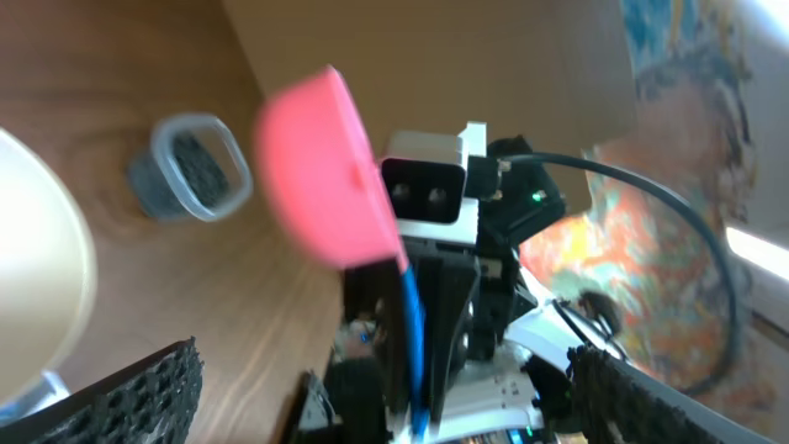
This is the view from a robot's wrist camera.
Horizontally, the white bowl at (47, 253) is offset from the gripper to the left.
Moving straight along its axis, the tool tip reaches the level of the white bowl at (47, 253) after 141mm.
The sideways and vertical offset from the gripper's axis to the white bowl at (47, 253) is 215mm to the left and 53mm down.
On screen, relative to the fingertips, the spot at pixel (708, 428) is lower.
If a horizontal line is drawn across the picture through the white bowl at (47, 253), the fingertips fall below it.
